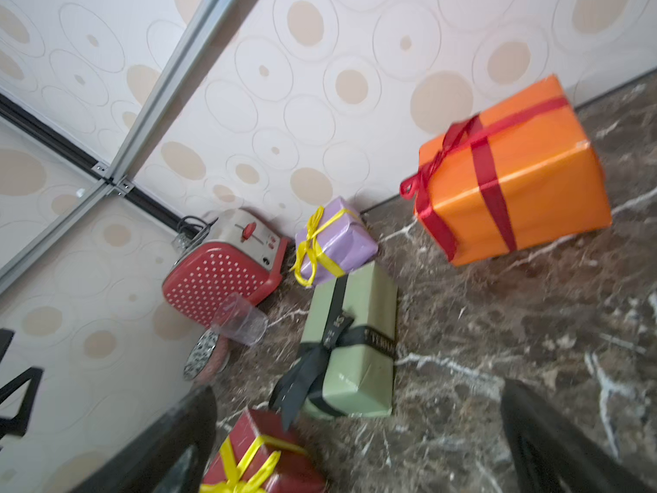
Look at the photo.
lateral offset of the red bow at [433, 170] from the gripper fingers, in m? right 0.091 m
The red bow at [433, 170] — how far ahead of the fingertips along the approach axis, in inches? 11.7 in
